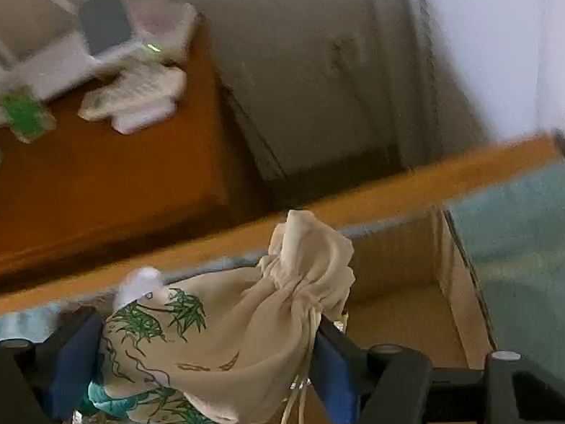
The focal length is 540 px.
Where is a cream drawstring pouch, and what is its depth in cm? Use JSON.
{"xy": [212, 349], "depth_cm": 12.1}
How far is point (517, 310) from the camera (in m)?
0.266
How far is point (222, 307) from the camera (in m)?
0.127
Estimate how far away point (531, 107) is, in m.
0.470
